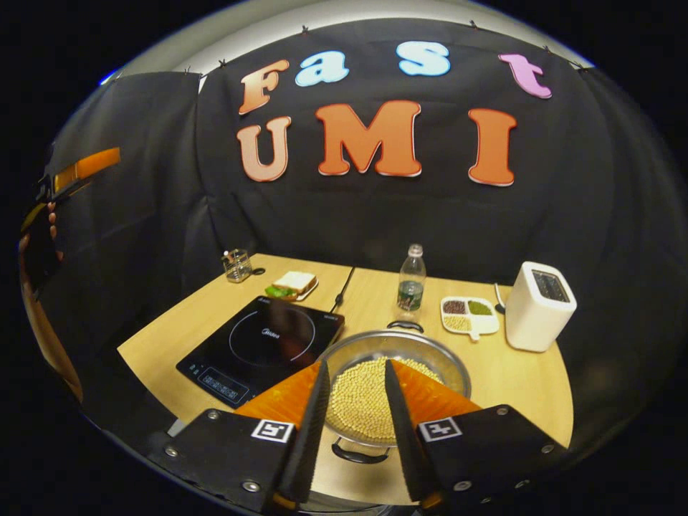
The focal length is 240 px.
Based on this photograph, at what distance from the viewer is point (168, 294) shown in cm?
92.0

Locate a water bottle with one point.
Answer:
(411, 281)

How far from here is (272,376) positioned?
336mm

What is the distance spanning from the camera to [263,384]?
31.8 cm

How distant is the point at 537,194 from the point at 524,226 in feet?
0.44

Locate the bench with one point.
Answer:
(525, 380)

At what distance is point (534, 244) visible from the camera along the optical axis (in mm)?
593

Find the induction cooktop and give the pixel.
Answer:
(260, 347)

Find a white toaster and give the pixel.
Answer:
(538, 304)

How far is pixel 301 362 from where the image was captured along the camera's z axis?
0.37 m

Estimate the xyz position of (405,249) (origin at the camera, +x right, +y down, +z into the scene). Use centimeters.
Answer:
(21.2, -3.6, 80.1)

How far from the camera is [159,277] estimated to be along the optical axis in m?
0.88

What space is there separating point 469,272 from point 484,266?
2.42 inches

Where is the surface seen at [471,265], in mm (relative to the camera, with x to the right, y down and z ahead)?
(431, 19, 721)

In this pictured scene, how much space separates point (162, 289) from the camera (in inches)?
35.03

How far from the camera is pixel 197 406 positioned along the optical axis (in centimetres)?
27.2

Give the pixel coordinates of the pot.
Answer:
[358, 400]
